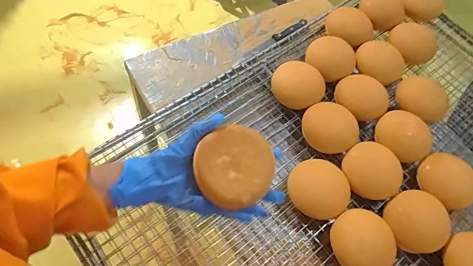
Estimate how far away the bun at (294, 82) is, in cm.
67.5
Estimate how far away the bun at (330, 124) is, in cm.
64.6
